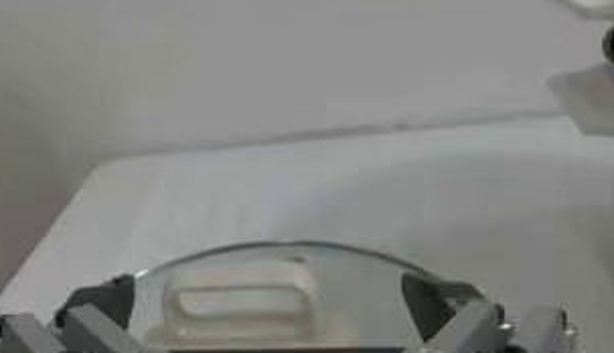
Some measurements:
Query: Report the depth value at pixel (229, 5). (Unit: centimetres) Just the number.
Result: 67.9
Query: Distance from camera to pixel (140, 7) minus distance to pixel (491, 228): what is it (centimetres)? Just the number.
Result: 16.1
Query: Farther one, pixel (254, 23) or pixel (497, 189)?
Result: pixel (254, 23)
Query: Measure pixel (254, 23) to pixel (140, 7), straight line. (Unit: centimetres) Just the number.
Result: 12.2
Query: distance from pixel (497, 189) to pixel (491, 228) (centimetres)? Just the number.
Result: 6.5
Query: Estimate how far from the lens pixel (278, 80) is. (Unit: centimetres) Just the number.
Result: 70.9
